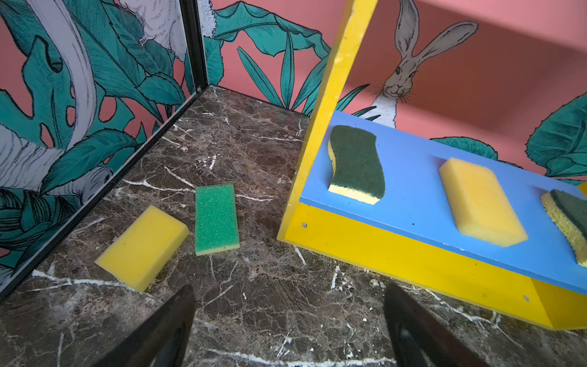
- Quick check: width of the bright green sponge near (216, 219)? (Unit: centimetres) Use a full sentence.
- For the bright green sponge near (216, 219), the width is 6.7 centimetres.
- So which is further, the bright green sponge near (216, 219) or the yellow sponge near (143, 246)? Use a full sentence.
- Comparing the bright green sponge near (216, 219) with the yellow sponge near (143, 246), the object at greater depth is the bright green sponge.
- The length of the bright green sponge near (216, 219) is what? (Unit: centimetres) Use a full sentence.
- At full length, the bright green sponge near (216, 219) measures close to 11.5 centimetres.
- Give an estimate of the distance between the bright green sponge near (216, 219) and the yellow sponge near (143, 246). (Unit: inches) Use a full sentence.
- Going straight from the bright green sponge near (216, 219) to the yellow sponge near (143, 246) covers 4.2 inches.
